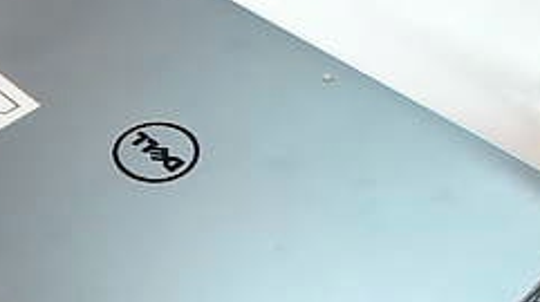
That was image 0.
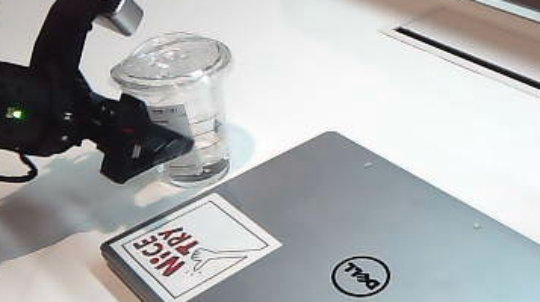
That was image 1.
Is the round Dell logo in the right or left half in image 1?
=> right
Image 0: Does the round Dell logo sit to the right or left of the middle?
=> left
